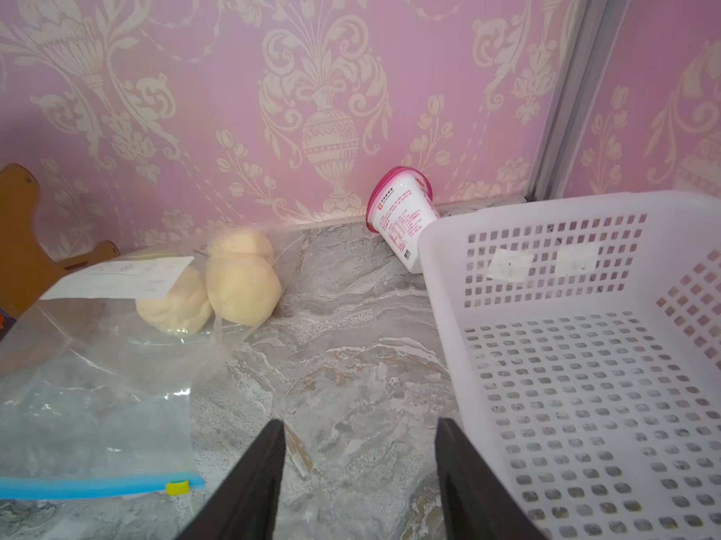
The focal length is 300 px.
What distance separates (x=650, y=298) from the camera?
30.2 cm

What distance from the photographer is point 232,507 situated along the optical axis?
0.063 m

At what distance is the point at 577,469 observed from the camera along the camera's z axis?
222mm

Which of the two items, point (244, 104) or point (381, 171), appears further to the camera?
point (381, 171)

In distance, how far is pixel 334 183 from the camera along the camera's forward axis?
477mm

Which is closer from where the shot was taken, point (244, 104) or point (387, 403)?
point (387, 403)

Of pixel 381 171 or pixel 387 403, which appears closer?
pixel 387 403

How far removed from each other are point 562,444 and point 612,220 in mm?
188

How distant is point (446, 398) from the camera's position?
0.900 feet

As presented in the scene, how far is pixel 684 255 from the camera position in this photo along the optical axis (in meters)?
0.275

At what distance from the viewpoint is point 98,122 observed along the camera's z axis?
0.397 m

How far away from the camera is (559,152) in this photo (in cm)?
43.9

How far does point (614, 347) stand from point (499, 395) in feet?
0.399

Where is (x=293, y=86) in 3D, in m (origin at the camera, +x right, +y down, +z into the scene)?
(-0.086, -0.220, 0.384)

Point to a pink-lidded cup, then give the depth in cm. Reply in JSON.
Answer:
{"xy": [401, 215], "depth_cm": 36.3}

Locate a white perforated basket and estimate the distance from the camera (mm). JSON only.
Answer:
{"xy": [580, 351], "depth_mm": 284}

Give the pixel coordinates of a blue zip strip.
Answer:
[55, 487]

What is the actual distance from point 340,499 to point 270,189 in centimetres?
39.3

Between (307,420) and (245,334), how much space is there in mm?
127

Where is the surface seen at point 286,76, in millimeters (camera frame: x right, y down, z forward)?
(-93, -228, 377)
